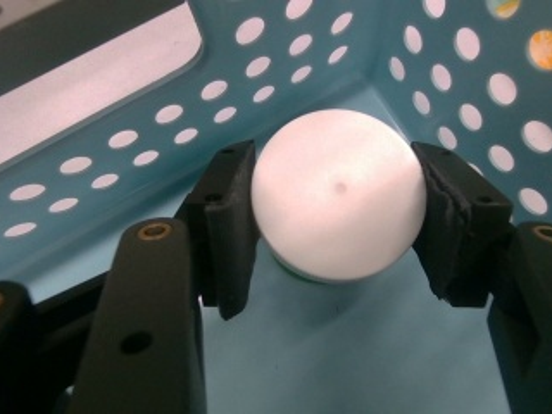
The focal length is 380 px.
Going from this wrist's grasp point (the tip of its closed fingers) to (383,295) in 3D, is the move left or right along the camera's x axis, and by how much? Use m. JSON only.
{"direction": "right", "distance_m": 0.025}

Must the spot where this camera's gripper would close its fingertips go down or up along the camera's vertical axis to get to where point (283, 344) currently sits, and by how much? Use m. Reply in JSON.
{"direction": "down", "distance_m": 0.052}

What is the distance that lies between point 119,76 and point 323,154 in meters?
0.116

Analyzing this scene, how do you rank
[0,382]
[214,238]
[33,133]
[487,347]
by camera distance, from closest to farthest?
[0,382], [214,238], [487,347], [33,133]

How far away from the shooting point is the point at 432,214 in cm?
8.4

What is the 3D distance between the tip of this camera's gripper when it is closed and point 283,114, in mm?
51

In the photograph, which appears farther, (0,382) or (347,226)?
(347,226)

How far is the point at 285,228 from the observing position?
7.9 cm

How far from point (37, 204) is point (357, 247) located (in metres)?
0.097

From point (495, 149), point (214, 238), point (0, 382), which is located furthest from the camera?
point (495, 149)

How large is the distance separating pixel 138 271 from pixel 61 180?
0.213 ft

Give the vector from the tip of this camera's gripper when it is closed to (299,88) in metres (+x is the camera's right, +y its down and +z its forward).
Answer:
(-0.005, -0.038, 0.028)

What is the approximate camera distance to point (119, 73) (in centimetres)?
16.1

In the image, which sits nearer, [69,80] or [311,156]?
[311,156]

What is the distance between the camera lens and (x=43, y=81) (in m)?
0.162

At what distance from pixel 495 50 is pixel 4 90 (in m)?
0.108

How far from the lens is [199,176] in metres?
0.144

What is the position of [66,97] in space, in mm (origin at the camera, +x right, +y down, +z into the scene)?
(-86, -45, 161)

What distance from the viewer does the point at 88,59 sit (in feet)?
0.534

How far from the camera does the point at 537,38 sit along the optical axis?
7.6cm

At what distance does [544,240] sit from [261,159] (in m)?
0.060

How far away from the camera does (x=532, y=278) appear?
0.194 ft

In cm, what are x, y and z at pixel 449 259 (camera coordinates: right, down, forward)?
(3.7, 1.1, 7.6)

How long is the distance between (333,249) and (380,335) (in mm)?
68

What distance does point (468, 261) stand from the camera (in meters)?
0.074

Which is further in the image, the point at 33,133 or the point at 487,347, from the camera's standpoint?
the point at 33,133

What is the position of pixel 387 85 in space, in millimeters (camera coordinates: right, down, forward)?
(42, -45, 137)
